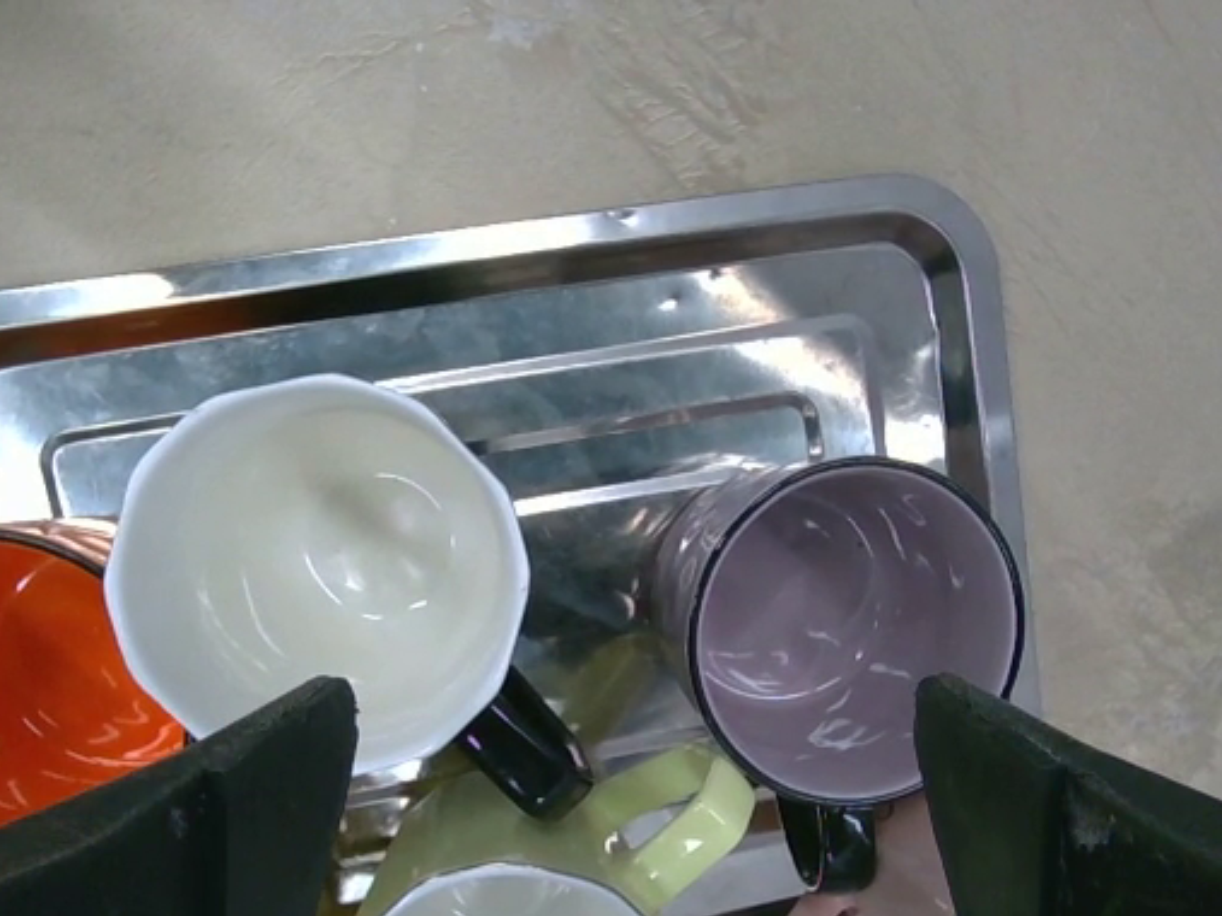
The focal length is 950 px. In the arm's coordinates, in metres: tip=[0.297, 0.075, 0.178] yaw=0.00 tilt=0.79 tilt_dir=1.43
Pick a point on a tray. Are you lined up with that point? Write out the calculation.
Tray: at (620, 355)
Going straight down, the gripper lands at: (565, 583)
Gap right in the picture ≈ 0.019 m
Gap up in the picture ≈ 0.074 m
Picture right, in the arm's axes = (cos(yaw), sin(yaw)) = (cos(0.00), sin(0.00)) = (1.000, 0.000)
Picture up, in the arm's axes = (-sin(yaw), cos(yaw)) = (0.000, 1.000)
Move = gap right × picture right + gap up × picture up = 0.019 × (1.000, 0.000) + 0.074 × (0.000, 1.000) = (0.019, 0.074) m
Target = tip + move = (0.297, 0.075) + (0.019, 0.074) = (0.316, 0.149) m
Distance to move = √(0.019² + 0.074²) = 0.076 m
Lined up (within 0.02 m)? 0.076 ≥ 0.02, so no
